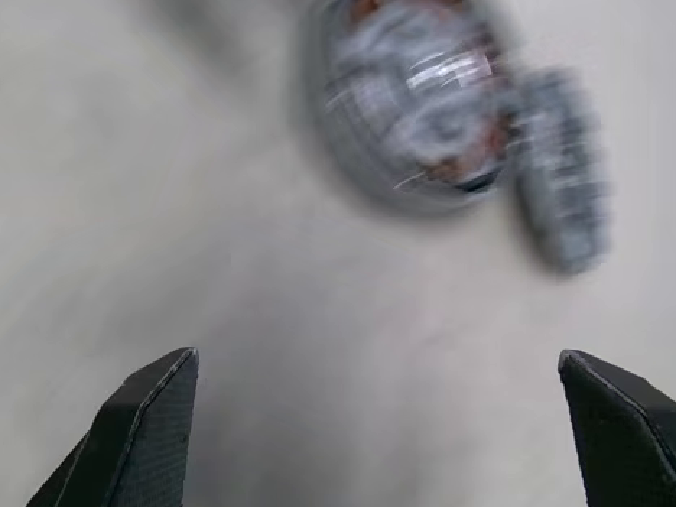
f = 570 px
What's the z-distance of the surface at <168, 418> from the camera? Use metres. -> 0.086
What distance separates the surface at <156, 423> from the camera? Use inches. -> 3.1
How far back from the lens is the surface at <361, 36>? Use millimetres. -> 197
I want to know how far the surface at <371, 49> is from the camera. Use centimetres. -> 19.8
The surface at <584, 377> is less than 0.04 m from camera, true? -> no
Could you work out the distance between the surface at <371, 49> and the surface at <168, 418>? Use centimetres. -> 15.2
